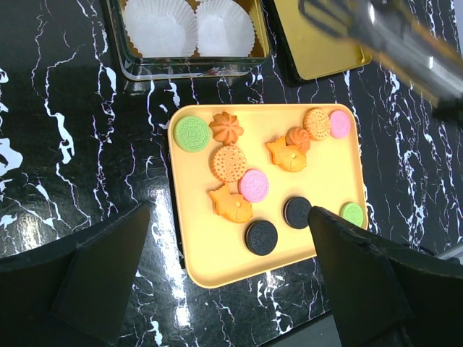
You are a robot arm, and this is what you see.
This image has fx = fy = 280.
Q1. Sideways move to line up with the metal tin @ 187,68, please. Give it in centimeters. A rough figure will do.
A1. Roughly 5 centimeters to the left.

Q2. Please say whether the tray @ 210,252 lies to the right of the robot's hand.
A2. no

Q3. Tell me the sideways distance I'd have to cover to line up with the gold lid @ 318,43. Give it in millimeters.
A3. Roughly 137 millimeters to the right.

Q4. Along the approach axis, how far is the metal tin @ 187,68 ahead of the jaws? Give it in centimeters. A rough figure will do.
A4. It's 21 centimeters.

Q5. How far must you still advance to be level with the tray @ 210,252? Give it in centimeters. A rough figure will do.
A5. About 7 centimeters, forward only.

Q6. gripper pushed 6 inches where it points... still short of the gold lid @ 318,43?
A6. yes

